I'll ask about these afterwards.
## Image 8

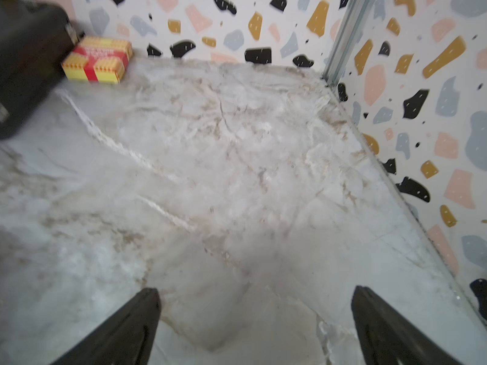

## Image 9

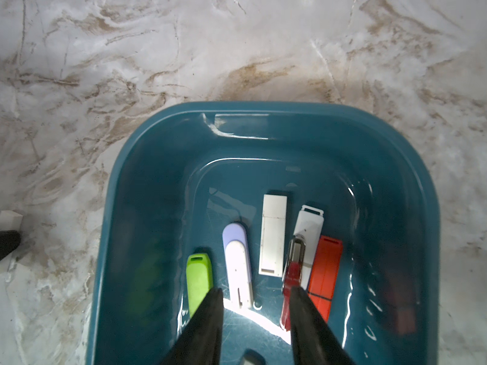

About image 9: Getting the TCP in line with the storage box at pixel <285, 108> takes 1.3 centimeters to the right and 7.3 centimeters up.
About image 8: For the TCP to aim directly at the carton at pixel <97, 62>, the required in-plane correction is 23.2 centimeters to the left and 10.0 centimeters up.
